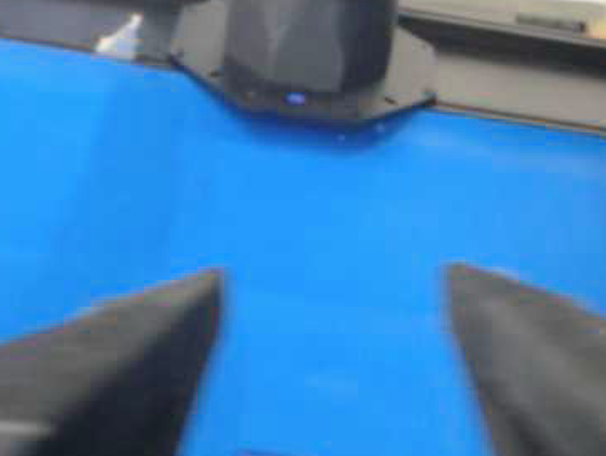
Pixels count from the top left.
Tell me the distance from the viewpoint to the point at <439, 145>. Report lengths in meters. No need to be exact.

0.78 m.

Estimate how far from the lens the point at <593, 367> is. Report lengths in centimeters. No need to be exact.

11 cm.

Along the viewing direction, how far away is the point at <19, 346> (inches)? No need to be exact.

4 in.

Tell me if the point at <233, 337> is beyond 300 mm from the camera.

Yes.

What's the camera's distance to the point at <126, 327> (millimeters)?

120 mm.

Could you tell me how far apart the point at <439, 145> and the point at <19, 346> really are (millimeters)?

682 mm.

